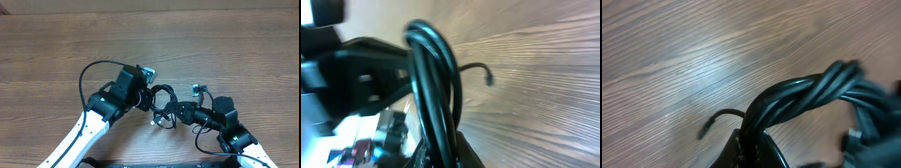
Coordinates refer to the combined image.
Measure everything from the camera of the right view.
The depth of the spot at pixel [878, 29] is 17 inches.
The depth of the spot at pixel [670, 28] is 10 inches.
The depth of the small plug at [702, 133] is 10 inches.
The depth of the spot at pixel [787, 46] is 13 inches.
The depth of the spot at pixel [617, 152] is 8 inches.
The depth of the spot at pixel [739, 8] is 12 inches.
